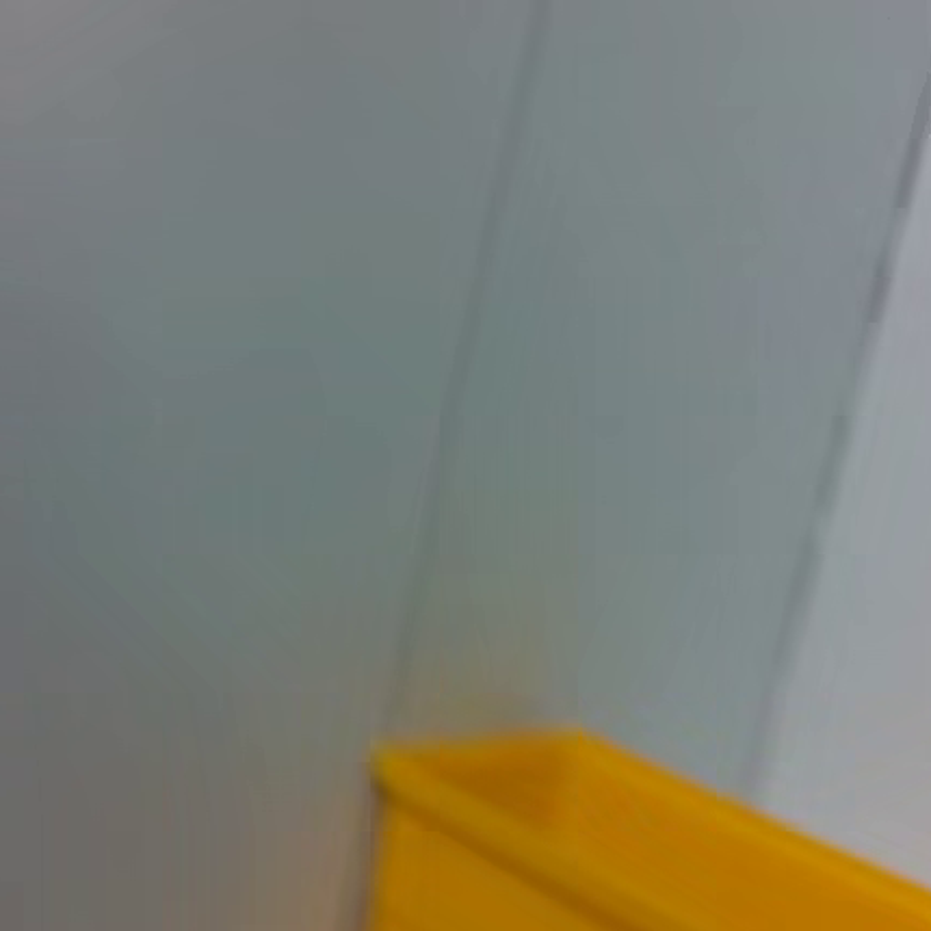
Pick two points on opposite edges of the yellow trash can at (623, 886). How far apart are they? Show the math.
Physical size ≈ 20.5 cm
Edge pixels: (373, 886), (919, 886)
Size in the image = 919 - 373 = 546 px
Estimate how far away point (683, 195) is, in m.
0.588
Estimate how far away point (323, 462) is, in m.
0.451
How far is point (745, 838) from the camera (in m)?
0.544
